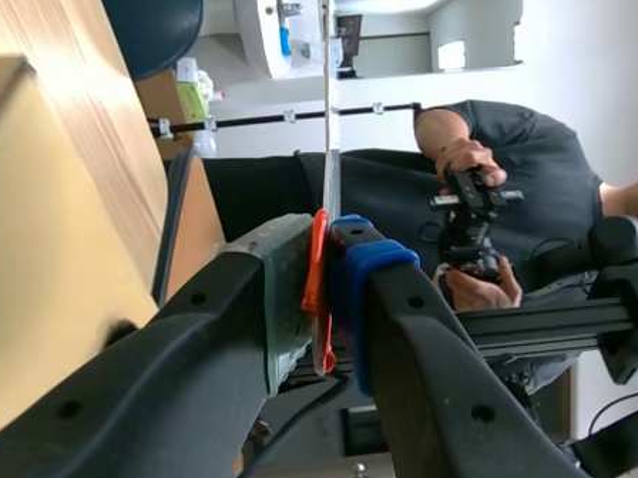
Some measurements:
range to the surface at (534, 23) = 242 centimeters
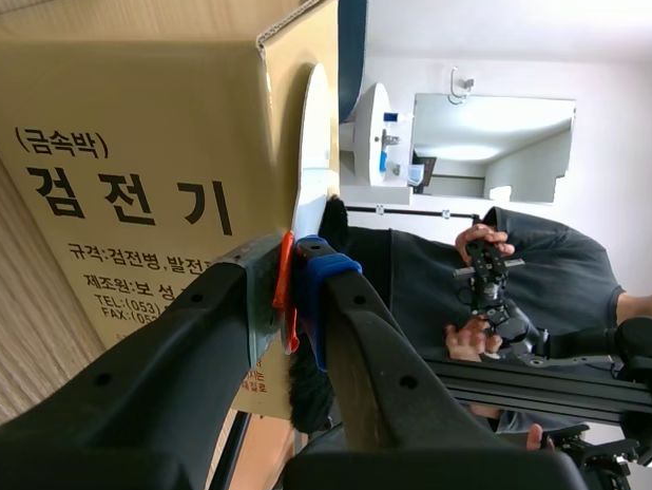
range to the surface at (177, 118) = 12 centimeters
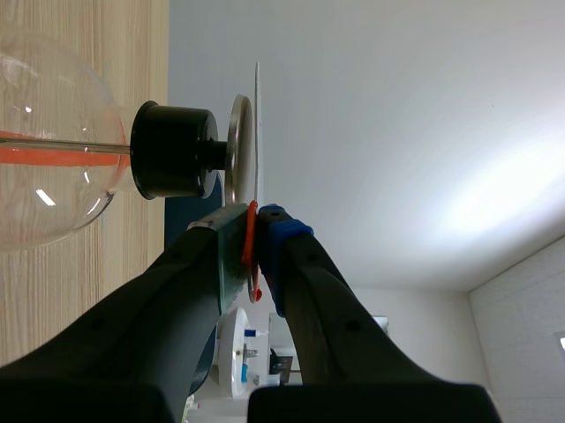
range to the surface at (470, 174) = 154 centimeters
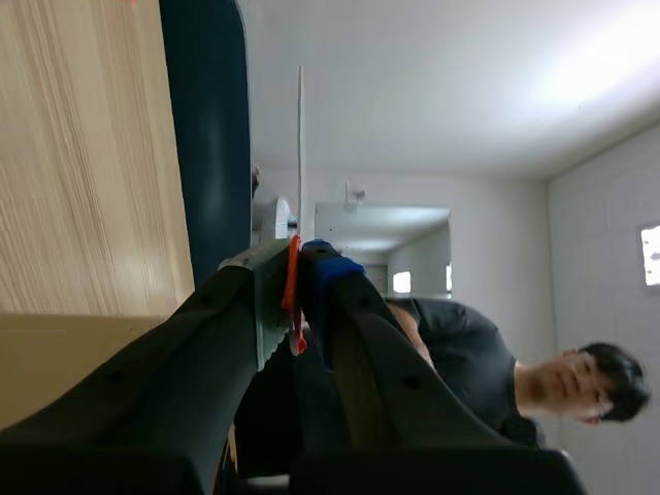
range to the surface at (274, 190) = 271 centimeters
